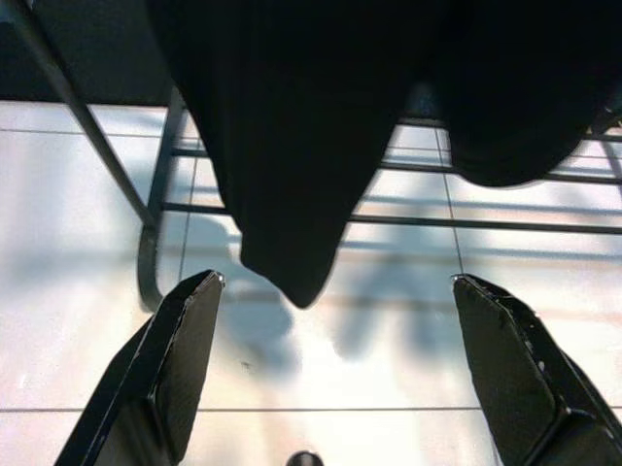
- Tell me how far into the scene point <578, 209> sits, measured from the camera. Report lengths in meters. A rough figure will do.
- 0.83 m
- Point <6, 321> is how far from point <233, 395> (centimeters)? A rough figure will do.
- 39 cm
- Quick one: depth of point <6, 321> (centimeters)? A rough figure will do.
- 64 cm
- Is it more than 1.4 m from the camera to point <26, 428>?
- No
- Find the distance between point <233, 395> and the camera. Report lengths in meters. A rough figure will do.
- 0.64 m
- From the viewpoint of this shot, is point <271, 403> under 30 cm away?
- No
